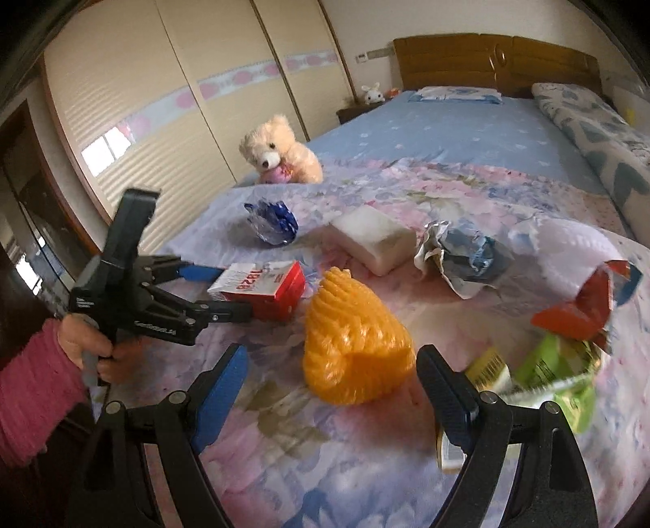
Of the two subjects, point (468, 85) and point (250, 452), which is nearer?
point (250, 452)

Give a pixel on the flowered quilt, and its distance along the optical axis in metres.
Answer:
(366, 467), 0.112 metres

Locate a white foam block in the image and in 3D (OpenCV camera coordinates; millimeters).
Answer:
(372,238), at (37, -35, 215)

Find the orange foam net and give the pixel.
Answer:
(354, 341)

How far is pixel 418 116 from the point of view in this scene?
97.0 cm

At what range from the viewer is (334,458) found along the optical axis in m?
0.121

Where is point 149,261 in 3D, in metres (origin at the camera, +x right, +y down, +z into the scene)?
(-0.188, -0.018, 0.210)

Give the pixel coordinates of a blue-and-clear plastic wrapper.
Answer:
(272, 221)

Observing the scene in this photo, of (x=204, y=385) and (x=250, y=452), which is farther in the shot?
(x=250, y=452)

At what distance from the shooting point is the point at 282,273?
21.6 cm

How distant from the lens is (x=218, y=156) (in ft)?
4.239

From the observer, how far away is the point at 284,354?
188 millimetres

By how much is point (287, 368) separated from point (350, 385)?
6.9 cm

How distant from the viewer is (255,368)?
186 mm

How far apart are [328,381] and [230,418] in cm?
9.9

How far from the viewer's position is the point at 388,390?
0.139m

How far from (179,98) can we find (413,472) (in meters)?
1.678

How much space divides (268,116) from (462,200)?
1714mm

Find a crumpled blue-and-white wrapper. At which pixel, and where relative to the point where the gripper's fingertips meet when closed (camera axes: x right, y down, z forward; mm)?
(467, 256), offset (100, -53, 35)

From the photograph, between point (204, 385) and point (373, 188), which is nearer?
point (204, 385)

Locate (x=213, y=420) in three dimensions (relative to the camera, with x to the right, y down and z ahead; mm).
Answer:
(-42, 51, 72)

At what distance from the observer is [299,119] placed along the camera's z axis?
5.517ft
